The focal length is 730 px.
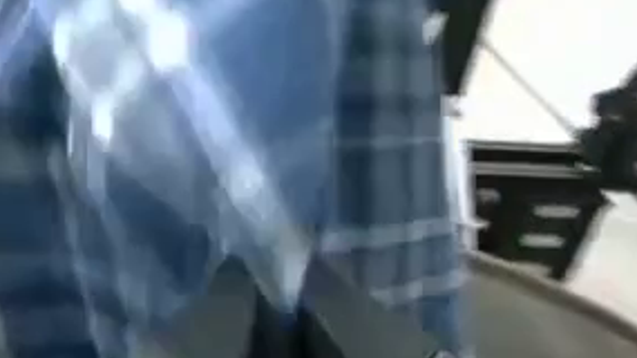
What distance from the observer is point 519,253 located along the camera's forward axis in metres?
0.920

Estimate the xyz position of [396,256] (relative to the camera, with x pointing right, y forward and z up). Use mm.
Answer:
(14, 137, -14)

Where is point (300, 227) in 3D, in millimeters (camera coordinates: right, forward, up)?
(-3, 101, -7)

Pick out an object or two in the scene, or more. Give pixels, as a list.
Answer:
- plaid shirt [204,95]

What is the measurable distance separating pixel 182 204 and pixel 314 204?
21mm

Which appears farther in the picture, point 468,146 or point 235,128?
point 468,146

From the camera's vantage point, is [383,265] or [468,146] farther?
[468,146]

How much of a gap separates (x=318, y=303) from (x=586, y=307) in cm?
31.2

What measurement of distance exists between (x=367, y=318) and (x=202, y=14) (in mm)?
55

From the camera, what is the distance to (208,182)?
4.17 inches

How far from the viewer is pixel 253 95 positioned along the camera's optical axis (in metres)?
0.106

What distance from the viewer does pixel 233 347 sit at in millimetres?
74

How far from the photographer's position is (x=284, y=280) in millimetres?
96

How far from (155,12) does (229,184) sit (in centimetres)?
3.3

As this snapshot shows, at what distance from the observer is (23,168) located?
132mm

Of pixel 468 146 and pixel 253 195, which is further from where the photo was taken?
pixel 468 146

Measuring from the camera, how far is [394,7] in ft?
0.434

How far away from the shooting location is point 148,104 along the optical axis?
0.365 feet
